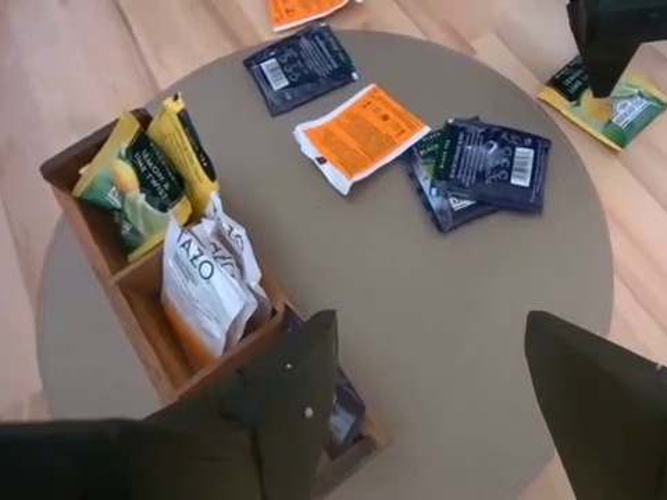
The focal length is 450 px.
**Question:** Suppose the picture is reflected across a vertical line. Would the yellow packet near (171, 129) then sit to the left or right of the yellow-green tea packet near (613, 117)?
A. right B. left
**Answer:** A.

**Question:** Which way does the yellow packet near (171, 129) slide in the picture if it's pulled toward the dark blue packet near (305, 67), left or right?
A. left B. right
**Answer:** B.

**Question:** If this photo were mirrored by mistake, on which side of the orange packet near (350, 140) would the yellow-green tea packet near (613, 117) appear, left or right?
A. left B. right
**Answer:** A.

